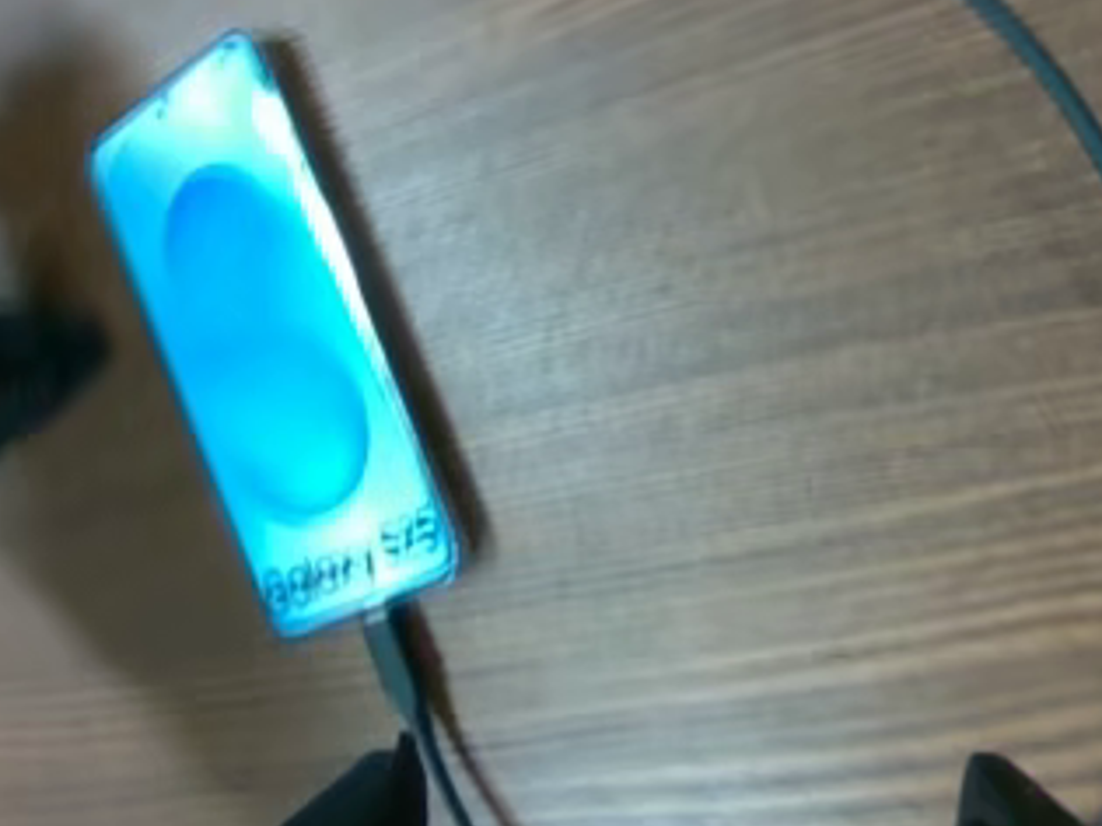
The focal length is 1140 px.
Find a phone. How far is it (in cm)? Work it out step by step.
Pixel: (204, 180)
Edges: (168, 86), (378, 605)
Apparent size = √((378 − 168)² + (605 − 86)²) = 560 px
Real size ≈ 14.3 cm
Distance = focal length × real size ÷ apparent size = 1140 × 14.3 ÷ 560 = 29.1 cm
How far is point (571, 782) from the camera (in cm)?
27.8
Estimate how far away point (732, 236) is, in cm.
24.3
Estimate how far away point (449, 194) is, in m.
0.27
